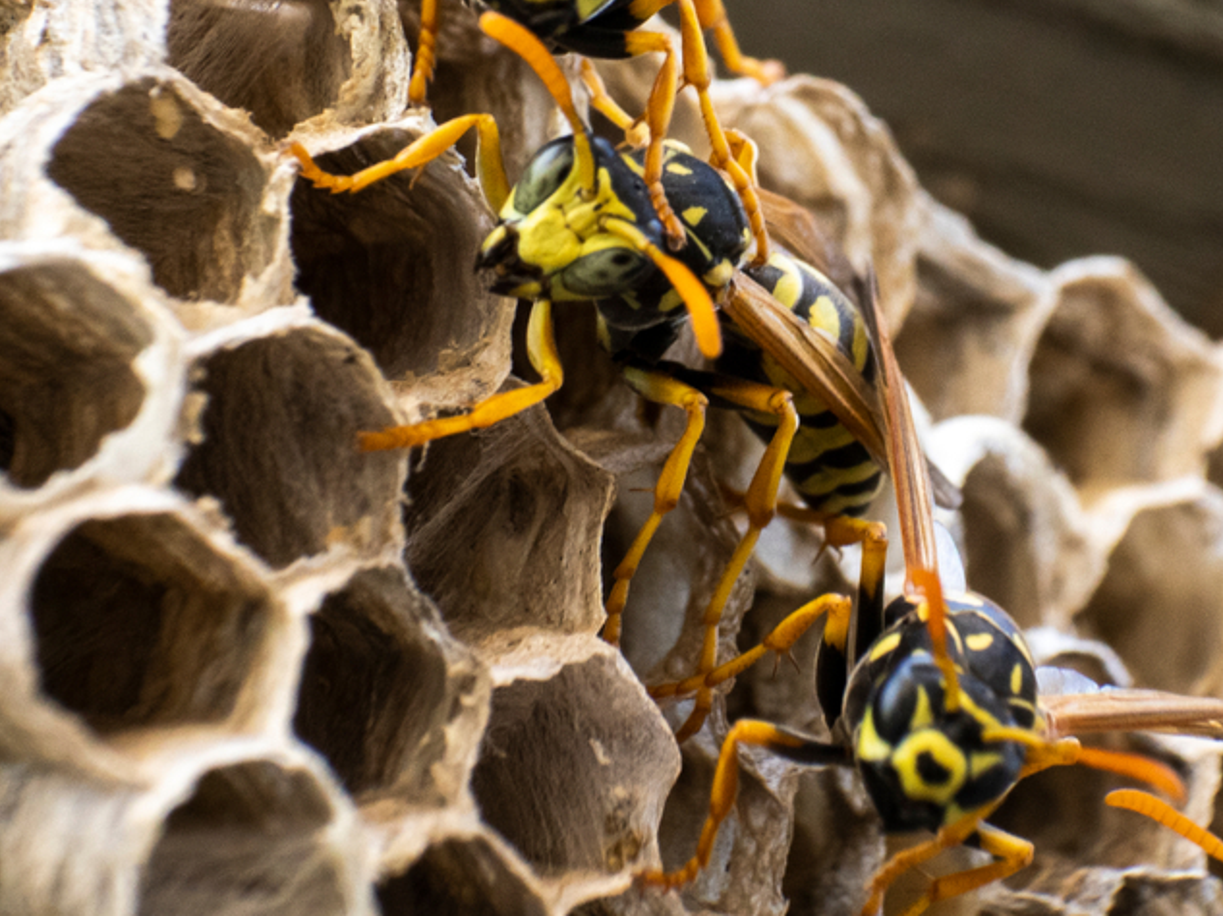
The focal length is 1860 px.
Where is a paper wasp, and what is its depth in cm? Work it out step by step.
Pixel: (652, 306)
Opposite edges: (472, 114), (878, 532)
Span in pixels = sqrt((878 - 472)^2 + (532 - 114)^2) = 583 px
Real span: about 1.2 cm
Distance = focal length * real span / span in pixels = 1860 * 1.2 / 583 = 3.8 cm
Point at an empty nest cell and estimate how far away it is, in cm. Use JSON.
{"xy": [398, 263], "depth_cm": 3.8}
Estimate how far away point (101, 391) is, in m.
0.032
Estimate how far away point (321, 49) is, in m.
0.037
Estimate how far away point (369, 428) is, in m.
0.033
